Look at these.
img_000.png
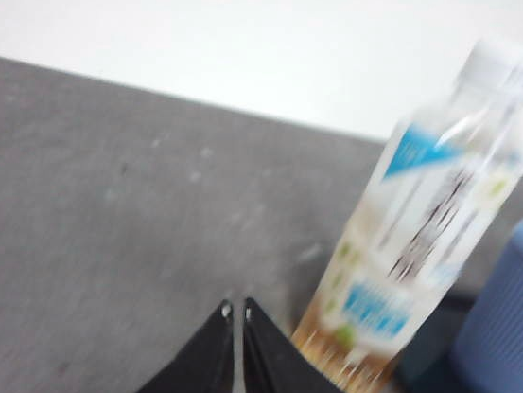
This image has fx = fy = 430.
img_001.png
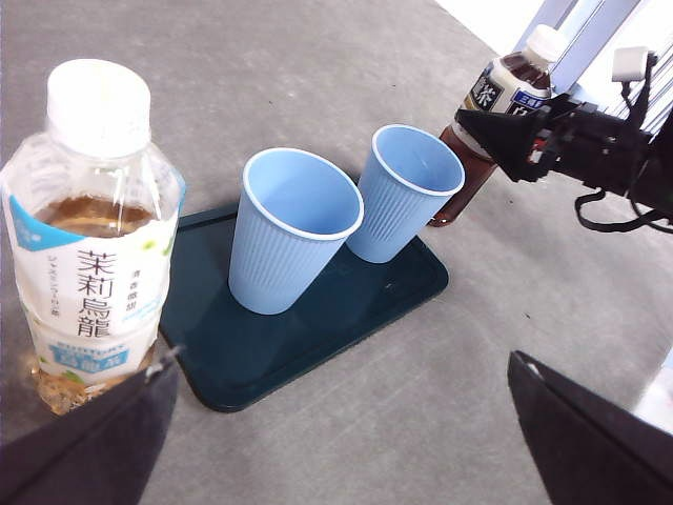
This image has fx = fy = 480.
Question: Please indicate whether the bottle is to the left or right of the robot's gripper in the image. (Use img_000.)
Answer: right

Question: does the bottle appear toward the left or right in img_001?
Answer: left

